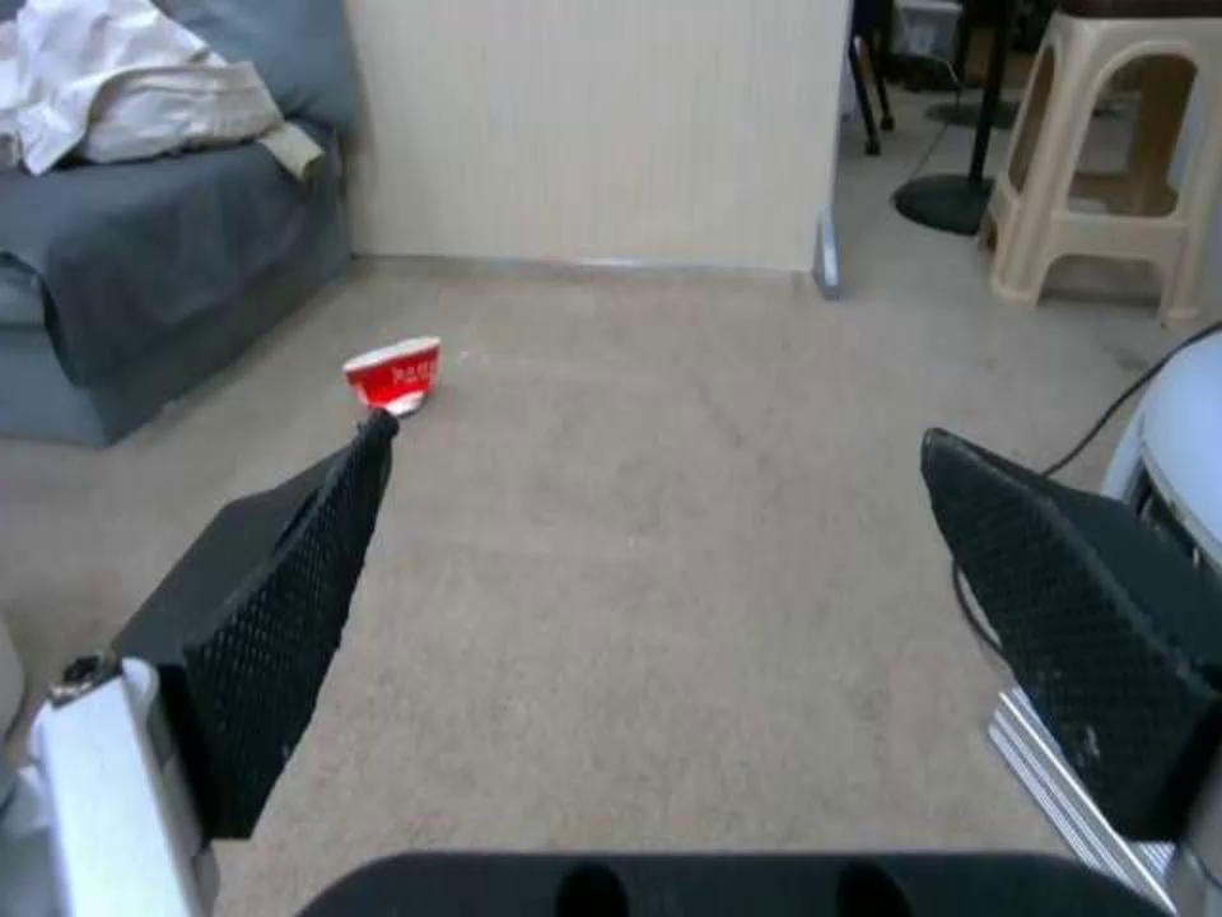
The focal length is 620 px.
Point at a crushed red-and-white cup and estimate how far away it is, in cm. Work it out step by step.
Pixel: (392, 377)
Edges: (356, 394), (437, 367)
Size in pixels = √((437 − 356)² + (394 − 367)²) = 85 px
Real size ≈ 13.5 cm
Depth = focal length × real size ÷ size in pixels = 620 × 13.5 ÷ 85 = 98.5 cm
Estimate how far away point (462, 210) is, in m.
1.534
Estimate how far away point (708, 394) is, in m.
1.069
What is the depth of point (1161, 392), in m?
0.623
